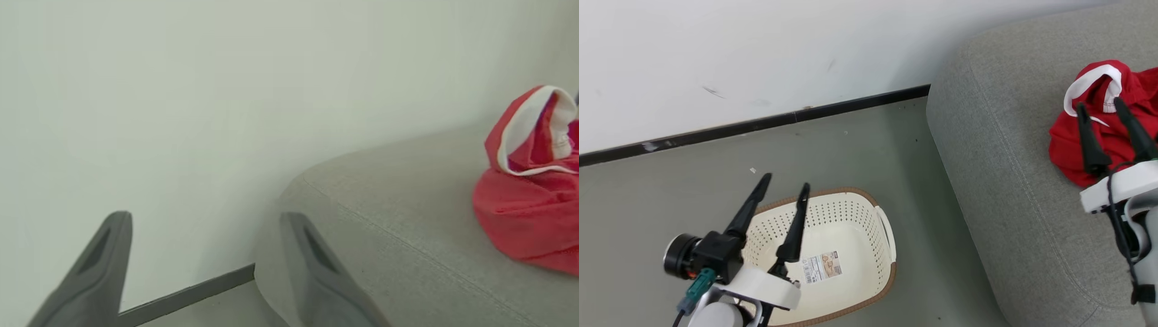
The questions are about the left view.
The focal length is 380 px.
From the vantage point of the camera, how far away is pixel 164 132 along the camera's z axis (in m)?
0.511

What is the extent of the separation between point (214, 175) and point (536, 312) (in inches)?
16.93

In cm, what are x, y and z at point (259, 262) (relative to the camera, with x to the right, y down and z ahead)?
(-4.9, 16.8, 64.1)

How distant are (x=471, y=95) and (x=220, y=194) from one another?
2.498 feet

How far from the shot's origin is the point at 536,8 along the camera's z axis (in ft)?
3.576

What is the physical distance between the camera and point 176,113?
20.14 inches

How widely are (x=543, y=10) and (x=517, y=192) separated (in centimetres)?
94.0

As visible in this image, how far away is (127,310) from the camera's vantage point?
0.605m

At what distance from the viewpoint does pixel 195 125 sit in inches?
21.23

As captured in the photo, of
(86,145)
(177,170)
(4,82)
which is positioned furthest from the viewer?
(177,170)

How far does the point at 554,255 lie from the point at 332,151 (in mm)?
443

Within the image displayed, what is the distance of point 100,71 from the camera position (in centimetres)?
41.7

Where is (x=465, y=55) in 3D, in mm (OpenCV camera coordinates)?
(406, -249, 958)

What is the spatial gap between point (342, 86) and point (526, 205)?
39.0 cm

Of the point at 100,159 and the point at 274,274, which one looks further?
the point at 274,274

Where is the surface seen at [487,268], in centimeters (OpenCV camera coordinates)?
(19.6, 10.5, 41.0)

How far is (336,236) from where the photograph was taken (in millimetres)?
502

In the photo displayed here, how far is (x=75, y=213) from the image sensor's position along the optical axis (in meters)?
0.468

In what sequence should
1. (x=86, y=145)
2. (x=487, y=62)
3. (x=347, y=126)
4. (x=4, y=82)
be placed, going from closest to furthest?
(x=4, y=82)
(x=86, y=145)
(x=347, y=126)
(x=487, y=62)

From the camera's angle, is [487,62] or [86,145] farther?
[487,62]

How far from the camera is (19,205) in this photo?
41.3 centimetres

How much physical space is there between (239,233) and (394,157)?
0.306 m

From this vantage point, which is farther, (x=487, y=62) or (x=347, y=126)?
(x=487, y=62)
